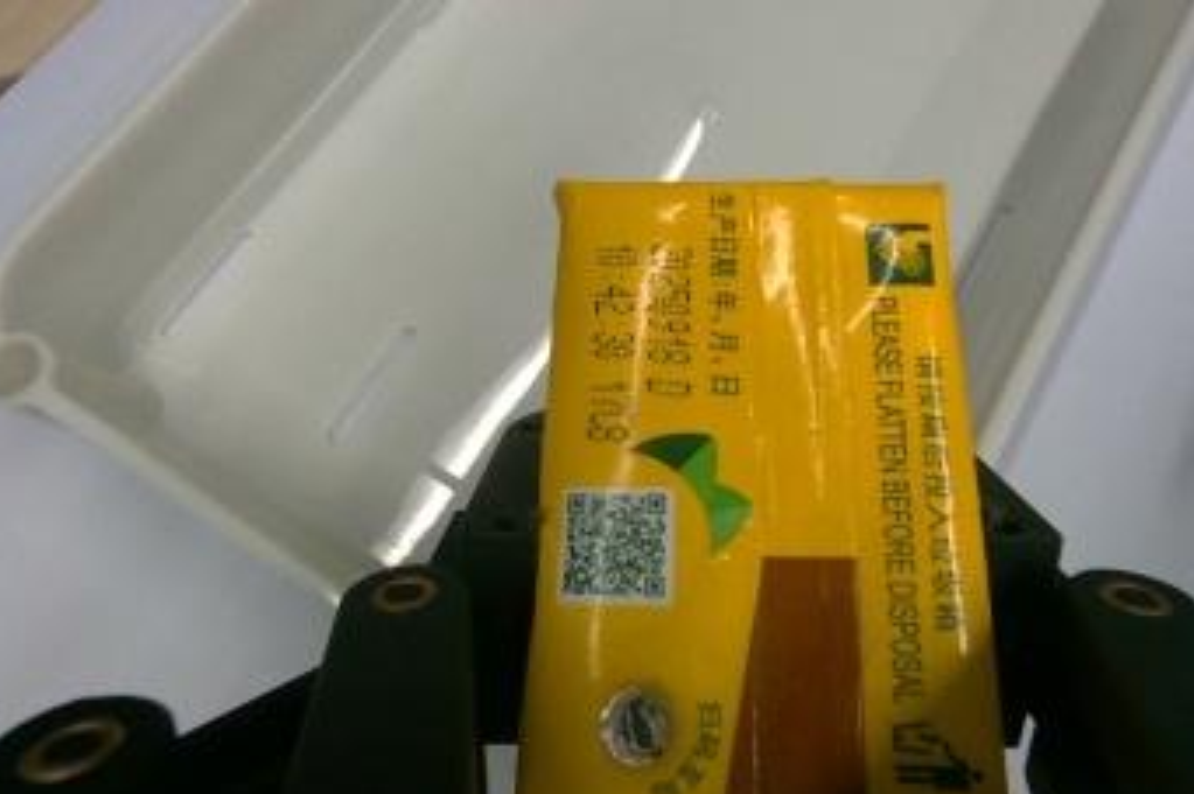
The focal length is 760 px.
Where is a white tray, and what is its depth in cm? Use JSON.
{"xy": [264, 302], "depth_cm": 20.1}
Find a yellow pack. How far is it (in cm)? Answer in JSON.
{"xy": [761, 680], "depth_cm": 7.2}
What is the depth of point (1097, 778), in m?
0.06
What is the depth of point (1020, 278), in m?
0.19
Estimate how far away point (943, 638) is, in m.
0.07
